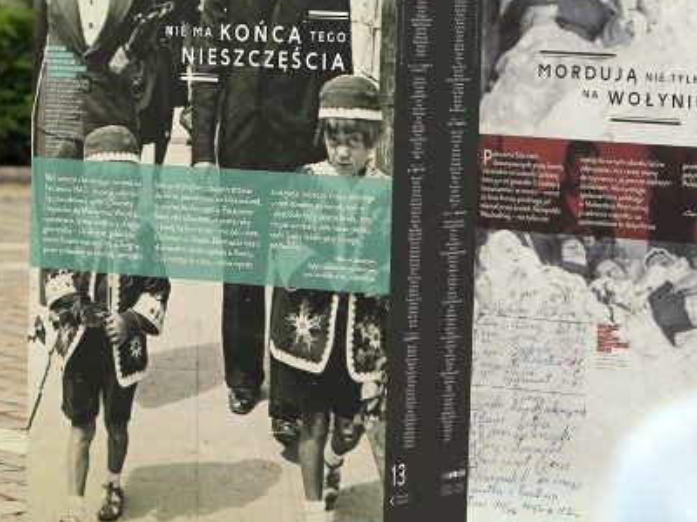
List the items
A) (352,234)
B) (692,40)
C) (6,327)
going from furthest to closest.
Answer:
1. (6,327)
2. (692,40)
3. (352,234)

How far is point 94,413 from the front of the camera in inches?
457

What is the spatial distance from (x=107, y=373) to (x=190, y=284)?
0.41 metres

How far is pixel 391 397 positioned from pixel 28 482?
128 cm

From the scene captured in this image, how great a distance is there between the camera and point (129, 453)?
454 inches

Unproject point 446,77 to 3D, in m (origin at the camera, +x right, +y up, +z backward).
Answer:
(0.26, 0.48, -11.08)

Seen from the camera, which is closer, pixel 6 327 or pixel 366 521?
pixel 366 521

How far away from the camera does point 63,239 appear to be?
1163 centimetres

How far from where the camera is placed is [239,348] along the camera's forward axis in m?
11.2

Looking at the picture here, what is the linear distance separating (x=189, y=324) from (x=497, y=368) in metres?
3.03

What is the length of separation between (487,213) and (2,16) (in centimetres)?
2265

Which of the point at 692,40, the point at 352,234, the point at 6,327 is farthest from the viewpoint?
the point at 6,327

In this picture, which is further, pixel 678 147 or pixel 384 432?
pixel 678 147

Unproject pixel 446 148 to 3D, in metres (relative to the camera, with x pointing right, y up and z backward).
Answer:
(0.26, 0.30, -11.14)

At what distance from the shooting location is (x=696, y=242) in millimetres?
13788

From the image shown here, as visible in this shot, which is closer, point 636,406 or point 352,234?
point 352,234

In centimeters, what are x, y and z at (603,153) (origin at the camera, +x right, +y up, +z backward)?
(84, 35, -1386)

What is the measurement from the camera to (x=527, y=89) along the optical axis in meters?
14.0

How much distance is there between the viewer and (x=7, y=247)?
2728 cm

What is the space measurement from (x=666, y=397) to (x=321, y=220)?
3.16 metres

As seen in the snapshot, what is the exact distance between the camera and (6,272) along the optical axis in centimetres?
2498

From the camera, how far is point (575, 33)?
13.9m

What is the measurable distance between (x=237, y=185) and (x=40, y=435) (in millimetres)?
1065
